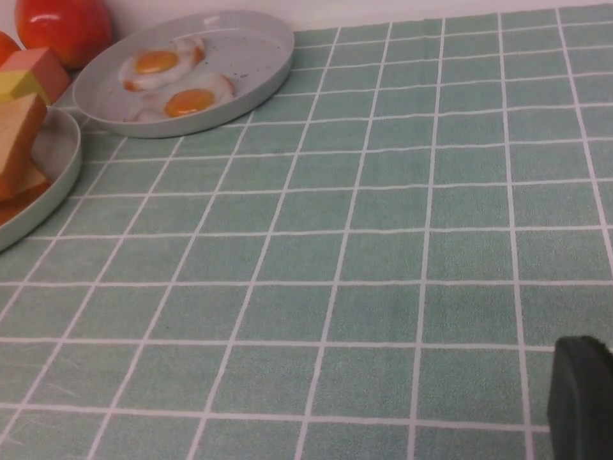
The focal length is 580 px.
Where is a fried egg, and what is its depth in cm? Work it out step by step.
Pixel: (156, 66)
Edges: (119, 79), (204, 50)
Apparent size = sqrt((204 - 119)^2 + (79 - 50)^2) = 90 px
Actual size ≈ 7.8 cm
Distance from the camera = focal length * actual size / apparent size = 580 * 7.8 / 90 = 50.3 cm
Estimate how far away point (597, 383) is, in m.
0.093
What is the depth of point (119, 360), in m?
0.299
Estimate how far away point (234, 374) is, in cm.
28.2
